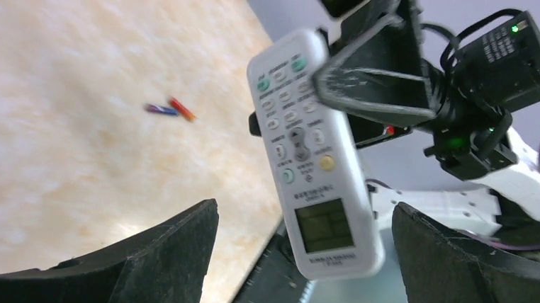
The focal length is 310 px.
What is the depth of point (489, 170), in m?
0.299
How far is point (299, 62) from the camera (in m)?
0.160
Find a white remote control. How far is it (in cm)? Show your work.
Location: (315, 149)
Edge pixels: (280, 39), (346, 278)
Size in the image = sqrt((346 - 280)^2 + (278 - 39)^2) = 248 px
Physical size: about 13.2 cm
Depth = focal length * physical size / size in the image = 310 * 13.2 / 248 = 16.5 cm
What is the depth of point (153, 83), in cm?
43.5
